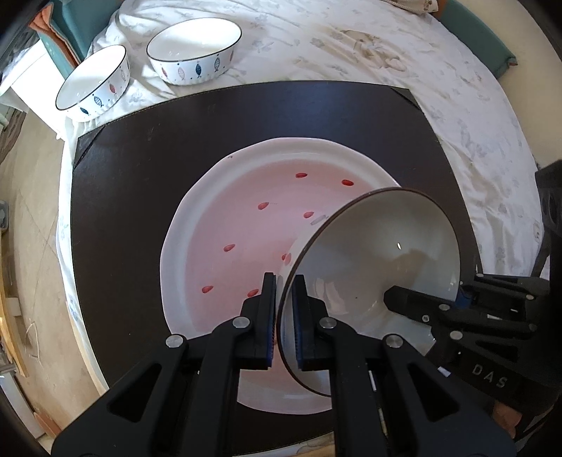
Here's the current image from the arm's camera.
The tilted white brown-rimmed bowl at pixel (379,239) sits 12.7 centimetres from the camera.
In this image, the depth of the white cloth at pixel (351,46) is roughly 25.8 centimetres.
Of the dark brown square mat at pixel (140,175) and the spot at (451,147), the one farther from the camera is the spot at (451,147).
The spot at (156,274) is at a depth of 15.4 centimetres.
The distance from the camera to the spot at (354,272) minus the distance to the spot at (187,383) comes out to 8.0 centimetres.
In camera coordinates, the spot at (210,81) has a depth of 20.3 centimetres.
